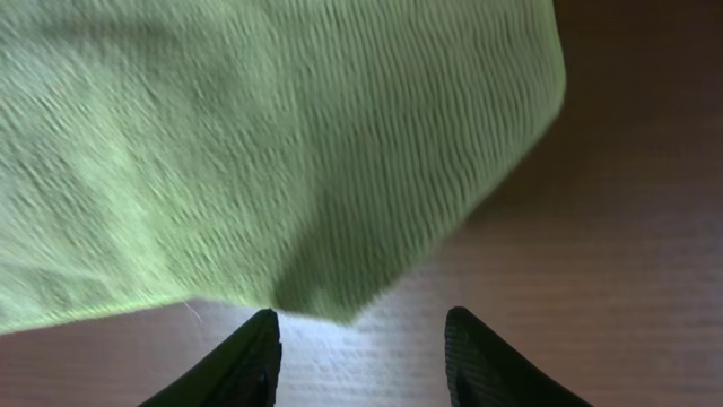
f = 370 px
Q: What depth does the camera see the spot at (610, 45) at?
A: 10.4 centimetres
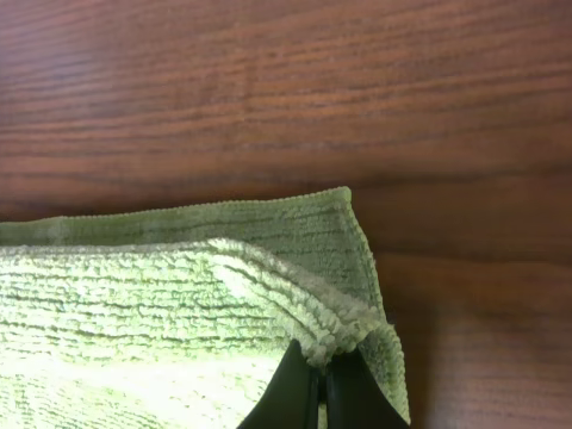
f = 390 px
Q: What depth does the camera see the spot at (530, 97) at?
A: 13.3 centimetres
